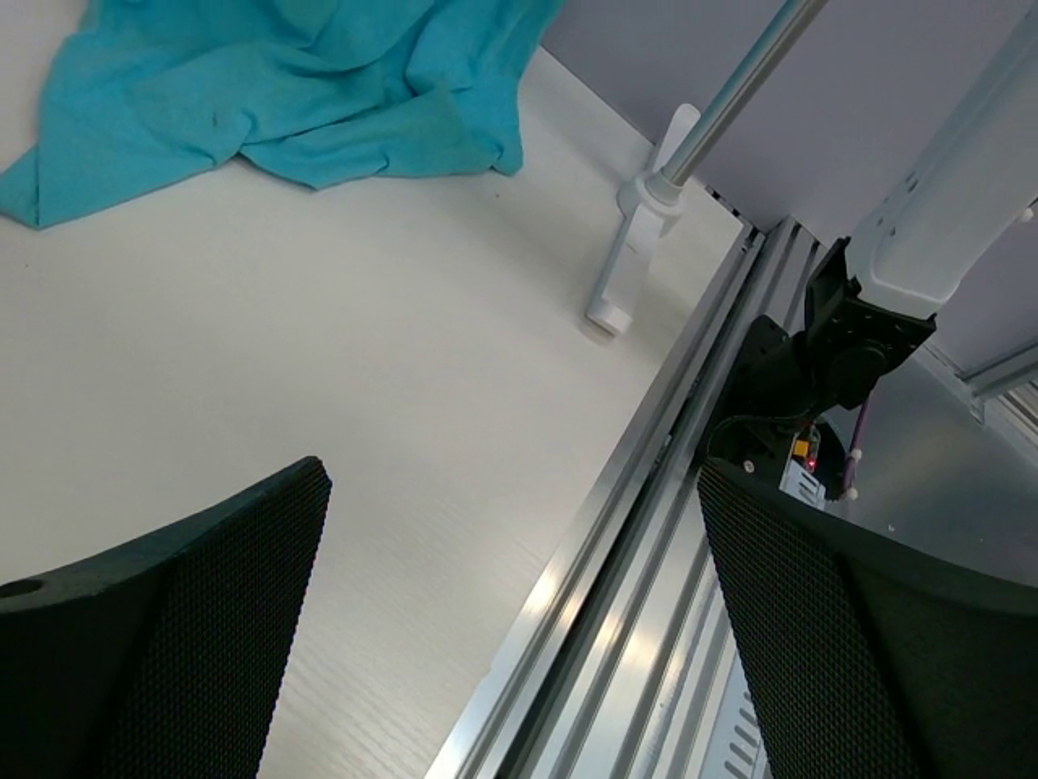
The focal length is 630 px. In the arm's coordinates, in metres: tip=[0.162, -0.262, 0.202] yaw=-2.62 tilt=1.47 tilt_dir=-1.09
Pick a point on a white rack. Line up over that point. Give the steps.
White rack: pixel (625, 268)
Where the gripper would land: (330, 643)
Offset right in the image ~ 0.173 m
Offset up in the image ~ 0.299 m
Image right, in the arm's axes = (cos(yaw), sin(yaw)) = (cos(-2.62), sin(-2.62)) = (-0.867, -0.498)
Image up, in the arm's axes = (-sin(yaw), cos(yaw)) = (0.498, -0.867)
Move = offset right * image right + offset up * image up = 0.173 * (-0.867, -0.498) + 0.299 * (0.498, -0.867) = (-0.001, -0.345) m
Target = tip + move = (0.162, -0.262) + (-0.001, -0.345) = (0.161, -0.607) m
Distance to move = sqrt((-0.001)**2 + (-0.345)**2) = 0.345 m
Lined up before the move (within 0.02 m)? 0.345 >= 0.02, so no
